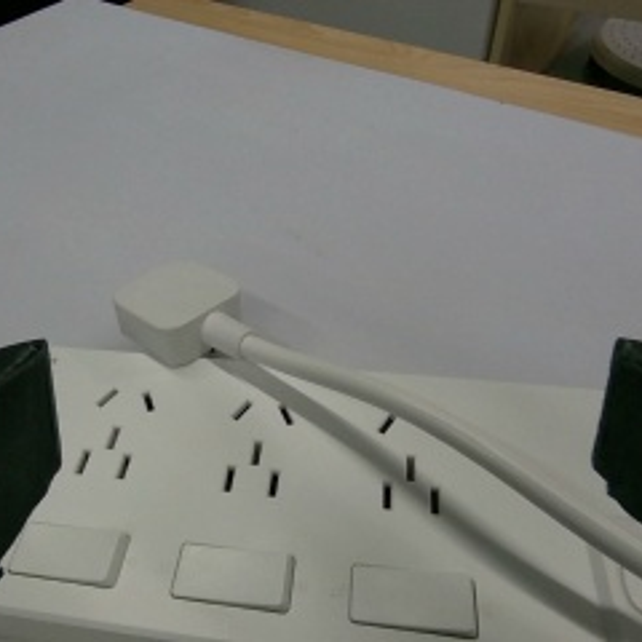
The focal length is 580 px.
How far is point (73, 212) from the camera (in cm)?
29.5
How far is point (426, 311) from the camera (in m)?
0.23
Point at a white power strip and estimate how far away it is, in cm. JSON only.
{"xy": [258, 514], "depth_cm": 15.4}
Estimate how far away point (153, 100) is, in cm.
37.7
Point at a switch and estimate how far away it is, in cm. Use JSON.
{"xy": [410, 600], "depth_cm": 13.7}
